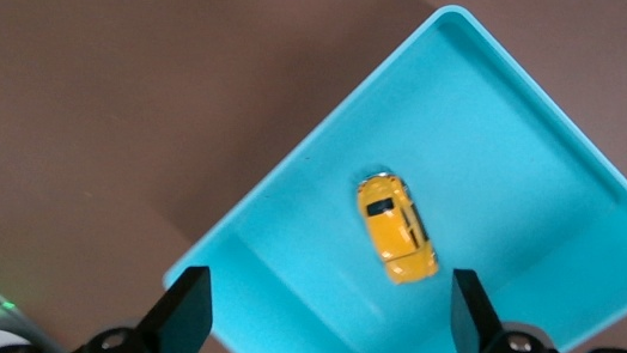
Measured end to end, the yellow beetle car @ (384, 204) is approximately 4.0 inches.
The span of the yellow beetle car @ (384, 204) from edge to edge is 1.7 inches.
